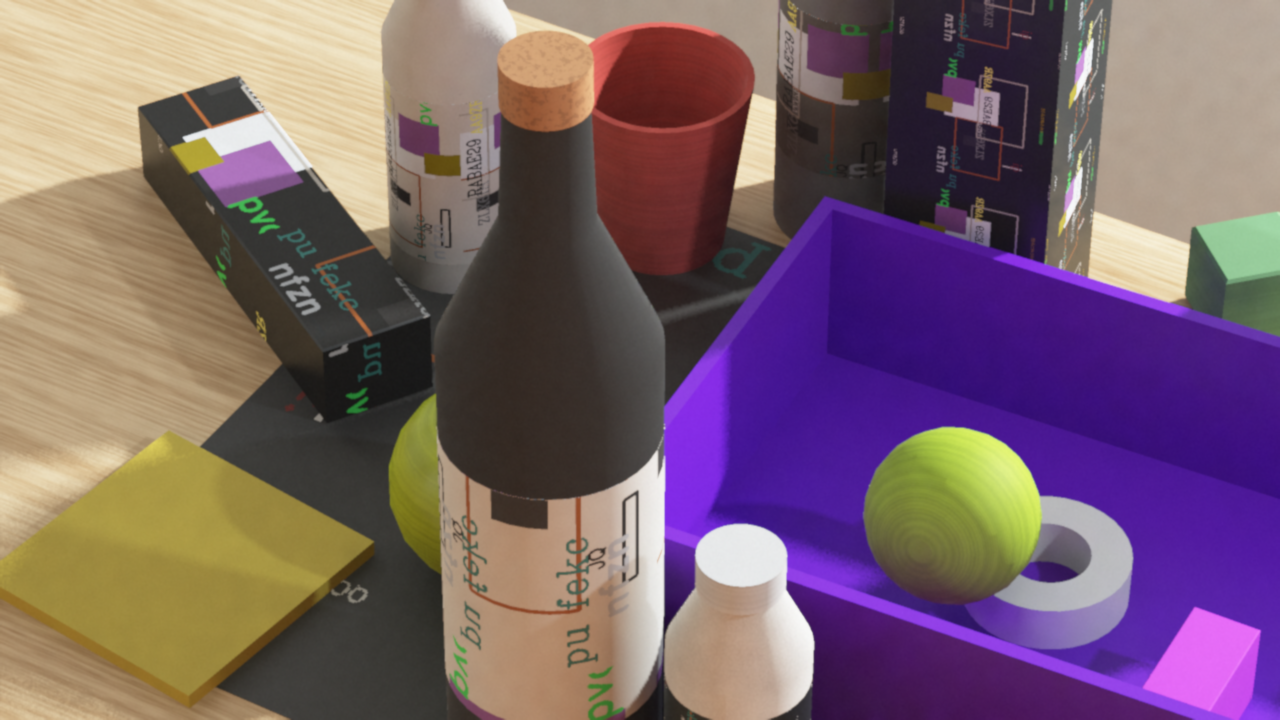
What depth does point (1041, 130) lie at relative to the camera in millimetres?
1639

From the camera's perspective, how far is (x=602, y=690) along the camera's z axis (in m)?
1.509

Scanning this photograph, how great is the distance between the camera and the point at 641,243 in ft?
5.775

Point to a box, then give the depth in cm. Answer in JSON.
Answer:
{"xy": [286, 249], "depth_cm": 172.4}

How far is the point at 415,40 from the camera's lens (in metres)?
1.691

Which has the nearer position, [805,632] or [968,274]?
[805,632]

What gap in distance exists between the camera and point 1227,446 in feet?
5.455

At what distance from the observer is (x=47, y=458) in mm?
1687

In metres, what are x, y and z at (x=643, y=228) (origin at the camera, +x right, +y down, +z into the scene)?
(0.001, -0.052, 1.753)

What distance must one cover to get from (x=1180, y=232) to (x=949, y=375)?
0.552 m

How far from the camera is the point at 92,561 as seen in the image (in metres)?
1.634

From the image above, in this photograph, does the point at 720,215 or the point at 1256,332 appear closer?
the point at 1256,332

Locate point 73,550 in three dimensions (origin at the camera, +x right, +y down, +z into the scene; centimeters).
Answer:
(-21.0, 7.1, 163.8)

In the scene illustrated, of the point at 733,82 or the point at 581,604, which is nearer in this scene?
the point at 581,604

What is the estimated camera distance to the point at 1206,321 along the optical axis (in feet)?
5.360

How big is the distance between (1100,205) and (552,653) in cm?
82.3

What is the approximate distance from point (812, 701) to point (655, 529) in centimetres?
11.1

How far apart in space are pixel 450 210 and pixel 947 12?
230 millimetres
